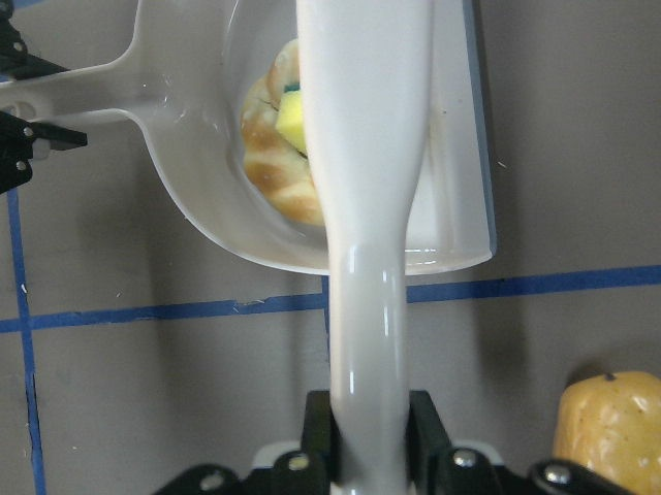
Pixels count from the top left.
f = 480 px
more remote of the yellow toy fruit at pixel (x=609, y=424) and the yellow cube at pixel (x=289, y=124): yellow cube
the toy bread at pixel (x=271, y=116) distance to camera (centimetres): 27.6
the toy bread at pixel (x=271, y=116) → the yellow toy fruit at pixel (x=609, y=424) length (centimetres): 22.9
